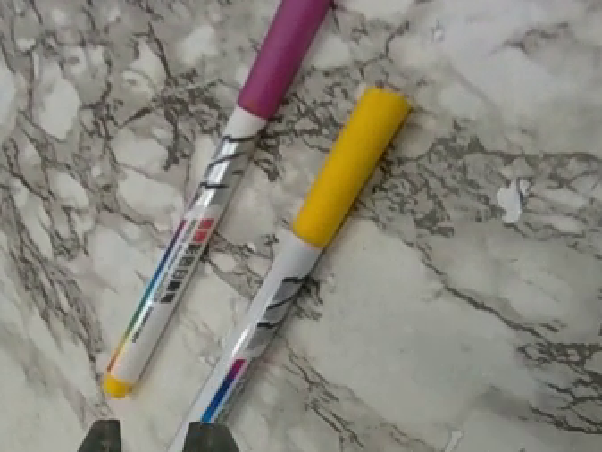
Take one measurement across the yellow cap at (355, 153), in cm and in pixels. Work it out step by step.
Physical size ≈ 4.1 cm
Edge pixels: (304, 238), (392, 93)
Size in the image = √((392 - 304)² + (238 - 93)²) = 170 px
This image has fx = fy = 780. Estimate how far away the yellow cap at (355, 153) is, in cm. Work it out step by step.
Distance = focal length · physical size / size in the image = 780 · 4.1 / 170 = 18.8 cm
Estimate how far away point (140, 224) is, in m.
0.255
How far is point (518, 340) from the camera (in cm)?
17.4
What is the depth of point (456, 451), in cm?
18.4
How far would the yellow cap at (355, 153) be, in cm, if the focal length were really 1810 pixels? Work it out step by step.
Distance = focal length · physical size / size in the image = 1810 · 4.1 / 170 = 43.7 cm
